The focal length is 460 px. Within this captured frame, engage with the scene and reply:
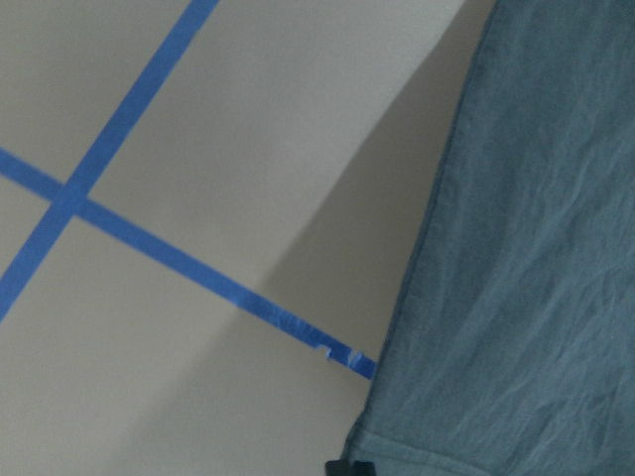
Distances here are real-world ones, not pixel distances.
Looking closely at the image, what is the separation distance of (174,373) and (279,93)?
0.140 m

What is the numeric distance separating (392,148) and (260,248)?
84 mm

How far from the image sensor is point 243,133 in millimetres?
217

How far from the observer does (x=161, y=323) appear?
210 mm

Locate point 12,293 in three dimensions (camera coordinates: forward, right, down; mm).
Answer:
(194, -129, 22)

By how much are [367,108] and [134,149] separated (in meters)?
0.113

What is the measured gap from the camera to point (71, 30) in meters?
0.197

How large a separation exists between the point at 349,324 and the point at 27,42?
0.626ft

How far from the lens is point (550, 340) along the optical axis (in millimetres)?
248

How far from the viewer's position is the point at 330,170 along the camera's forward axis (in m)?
0.229

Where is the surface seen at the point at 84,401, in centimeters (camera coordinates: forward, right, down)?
(20.5, -10.4, 7.1)

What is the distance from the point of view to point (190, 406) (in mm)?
216

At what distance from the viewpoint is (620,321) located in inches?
10.42

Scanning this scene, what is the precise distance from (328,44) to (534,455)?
247mm

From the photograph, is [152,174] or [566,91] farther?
[566,91]

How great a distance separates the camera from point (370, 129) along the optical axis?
0.232 metres

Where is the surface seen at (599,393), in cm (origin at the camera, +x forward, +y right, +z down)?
(26.8, 16.4, 8.9)

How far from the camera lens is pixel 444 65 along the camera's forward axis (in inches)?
9.37

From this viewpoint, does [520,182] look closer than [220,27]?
No

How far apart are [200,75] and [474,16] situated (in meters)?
0.143
